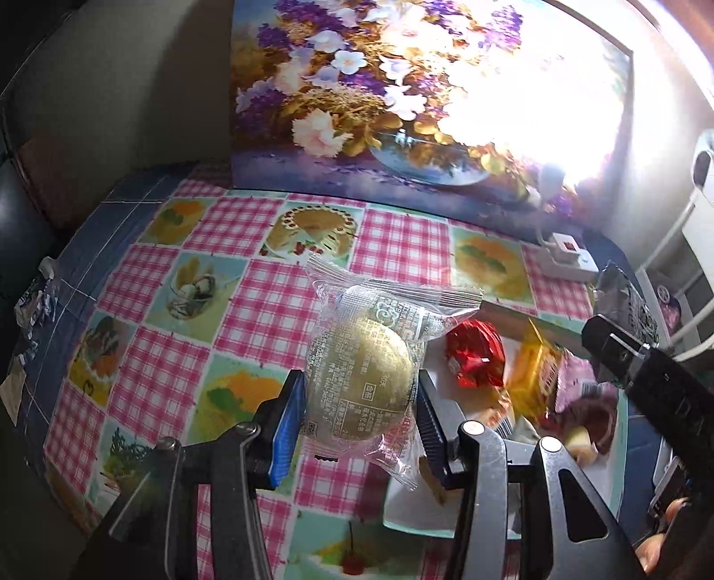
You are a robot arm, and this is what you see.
the point at [520, 100] depth (from camera) (cm) = 23.1
3D distance between the point at [277, 454] and the point at [434, 204] (cm) = 37.9
range to the point at [249, 323] (cm) = 27.7
distance between the point at [563, 189] and the point at [520, 100] (cm) = 14.8
